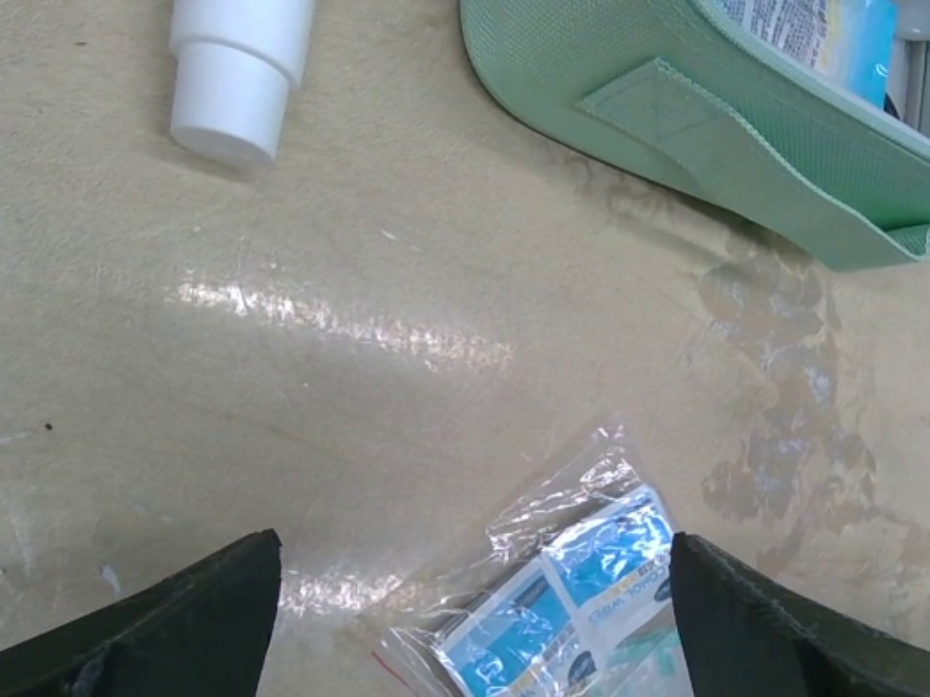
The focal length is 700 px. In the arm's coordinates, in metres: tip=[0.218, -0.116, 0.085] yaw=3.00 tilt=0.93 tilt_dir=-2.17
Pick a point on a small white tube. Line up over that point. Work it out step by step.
Small white tube: at (240, 48)
Spot straight below the gripper: (356, 502)
Gap right in the picture ≈ -0.039 m
Gap up in the picture ≈ 0.114 m
Picture right, in the arm's axes = (cos(yaw), sin(yaw)) = (cos(3.00), sin(3.00)) = (-0.990, 0.141)
Picture up, in the arm's axes = (-sin(yaw), cos(yaw)) = (-0.141, -0.990)
Move = gap right · picture right + gap up · picture up = -0.039 · (-0.990, 0.141) + 0.114 · (-0.141, -0.990) = (0.023, -0.118) m
Target = tip + move = (0.218, -0.116) + (0.023, -0.118) = (0.241, -0.234) m
Distance to move = √(0.023² + (-0.118)²) = 0.120 m
Lined up before the move (within 0.02 m)? 0.120 ≥ 0.02, so no
